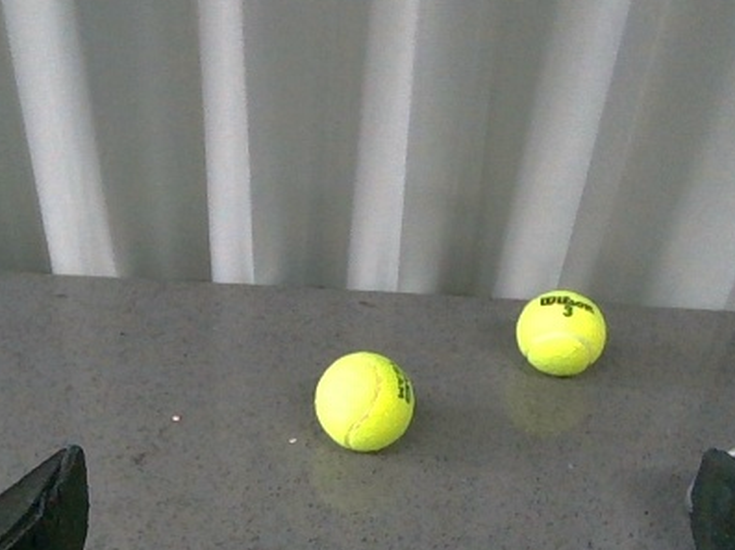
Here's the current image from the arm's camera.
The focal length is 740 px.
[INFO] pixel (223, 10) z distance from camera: 22.5 in
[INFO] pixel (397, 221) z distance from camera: 26.3 in
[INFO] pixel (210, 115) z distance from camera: 24.3 in
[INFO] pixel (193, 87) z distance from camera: 24.3 in
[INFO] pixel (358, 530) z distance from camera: 17.2 in
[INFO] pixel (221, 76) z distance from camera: 23.6 in
